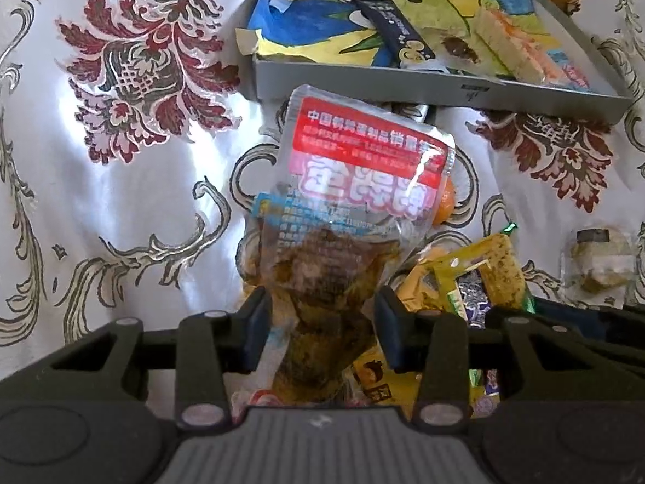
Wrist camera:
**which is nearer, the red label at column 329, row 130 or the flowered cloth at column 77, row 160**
red label

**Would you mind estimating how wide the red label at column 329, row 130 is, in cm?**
1.7

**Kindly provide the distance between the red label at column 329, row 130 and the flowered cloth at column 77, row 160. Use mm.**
178

